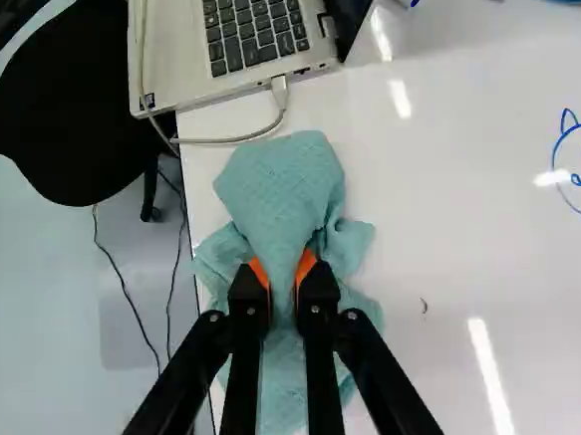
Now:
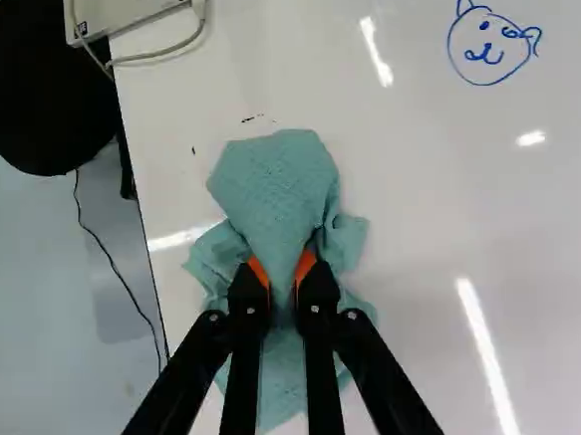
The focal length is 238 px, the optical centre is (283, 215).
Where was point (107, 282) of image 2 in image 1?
[116, 302]
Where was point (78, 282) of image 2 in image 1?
[86, 301]
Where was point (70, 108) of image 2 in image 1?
[109, 147]
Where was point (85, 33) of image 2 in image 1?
[152, 106]
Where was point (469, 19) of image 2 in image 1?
[575, 138]
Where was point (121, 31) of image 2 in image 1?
[190, 107]
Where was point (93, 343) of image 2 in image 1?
[94, 368]
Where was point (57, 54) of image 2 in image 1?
[101, 92]
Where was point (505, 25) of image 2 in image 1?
out of view
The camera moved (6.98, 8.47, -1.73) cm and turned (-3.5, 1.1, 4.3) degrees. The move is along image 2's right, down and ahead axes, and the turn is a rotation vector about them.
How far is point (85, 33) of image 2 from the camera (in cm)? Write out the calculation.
Same point in image 1: (152, 106)
Lens distortion: too large to triangulate
Estimated depth ≈ 25.7 cm
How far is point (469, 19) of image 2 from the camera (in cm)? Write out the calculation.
Same point in image 1: (575, 138)
Lens distortion: too large to triangulate
Estimated depth ≈ 21.3 cm
